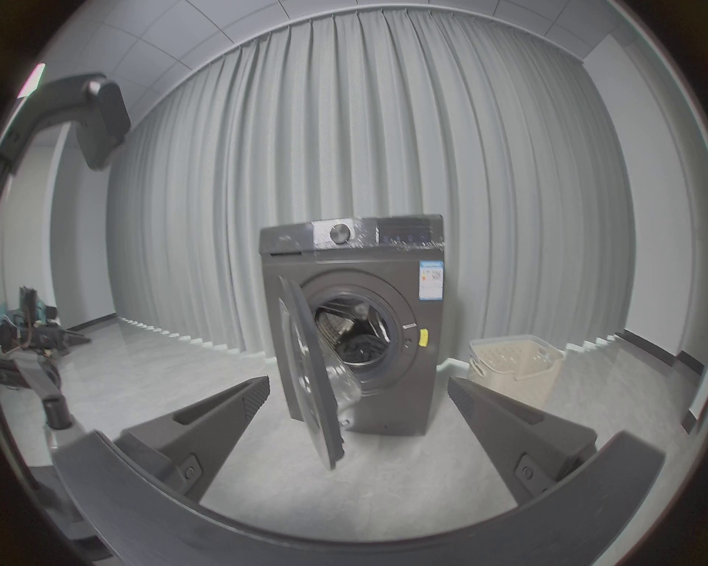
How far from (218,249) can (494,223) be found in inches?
71.71

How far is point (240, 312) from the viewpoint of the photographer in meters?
1.258

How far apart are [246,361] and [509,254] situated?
1.885 meters

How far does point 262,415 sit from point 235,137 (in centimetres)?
175.5

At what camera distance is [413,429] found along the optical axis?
618 millimetres

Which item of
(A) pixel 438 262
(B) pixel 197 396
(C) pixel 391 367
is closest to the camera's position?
(A) pixel 438 262

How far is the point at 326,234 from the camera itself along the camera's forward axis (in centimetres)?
55.2

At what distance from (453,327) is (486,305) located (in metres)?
0.244

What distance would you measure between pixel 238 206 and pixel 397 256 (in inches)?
47.42

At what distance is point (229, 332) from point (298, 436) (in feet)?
3.431

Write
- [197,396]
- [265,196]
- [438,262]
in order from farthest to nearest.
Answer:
[265,196]
[197,396]
[438,262]

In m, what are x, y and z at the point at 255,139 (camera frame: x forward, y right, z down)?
(1.026, -0.676, -0.980)

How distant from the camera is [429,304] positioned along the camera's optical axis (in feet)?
1.744

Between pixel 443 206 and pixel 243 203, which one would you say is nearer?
pixel 443 206

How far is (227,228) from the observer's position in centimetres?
116.3

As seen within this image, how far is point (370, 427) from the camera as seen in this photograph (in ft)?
2.146

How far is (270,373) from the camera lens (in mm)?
1114

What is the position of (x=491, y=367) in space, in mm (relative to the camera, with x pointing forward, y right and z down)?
(544, 476, 297)

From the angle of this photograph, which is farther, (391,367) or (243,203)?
(243,203)

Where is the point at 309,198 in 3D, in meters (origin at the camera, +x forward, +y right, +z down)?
(1.057, -0.264, -0.493)

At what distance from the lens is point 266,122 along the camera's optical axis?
1.012 meters

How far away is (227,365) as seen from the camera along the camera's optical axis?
1156mm

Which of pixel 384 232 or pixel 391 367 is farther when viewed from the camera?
pixel 391 367
